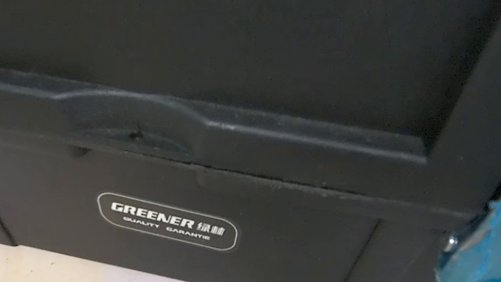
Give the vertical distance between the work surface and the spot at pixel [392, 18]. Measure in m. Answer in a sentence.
Relative to the work surface, the height of the spot at pixel [392, 18] is 0.141 m.
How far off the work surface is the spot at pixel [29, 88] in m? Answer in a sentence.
Measured up from the work surface, the spot at pixel [29, 88] is at 0.113 m.
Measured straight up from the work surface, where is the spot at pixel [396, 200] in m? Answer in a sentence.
Measured up from the work surface, the spot at pixel [396, 200] is at 0.098 m.
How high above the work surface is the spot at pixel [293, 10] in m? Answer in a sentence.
The spot at pixel [293, 10] is 0.140 m above the work surface.
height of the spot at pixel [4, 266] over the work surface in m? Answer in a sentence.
Relative to the work surface, the height of the spot at pixel [4, 266] is 0.000 m.
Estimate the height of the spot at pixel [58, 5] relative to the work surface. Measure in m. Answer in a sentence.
Measured up from the work surface, the spot at pixel [58, 5] is at 0.133 m.
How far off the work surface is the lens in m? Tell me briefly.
The camera is 0.175 m above the work surface.
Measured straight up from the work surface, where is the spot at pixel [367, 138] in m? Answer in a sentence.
Relative to the work surface, the height of the spot at pixel [367, 138] is 0.113 m.
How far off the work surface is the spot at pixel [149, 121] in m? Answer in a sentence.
Relative to the work surface, the height of the spot at pixel [149, 121] is 0.106 m.
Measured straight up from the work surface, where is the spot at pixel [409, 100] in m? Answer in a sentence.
Measured up from the work surface, the spot at pixel [409, 100] is at 0.123 m.
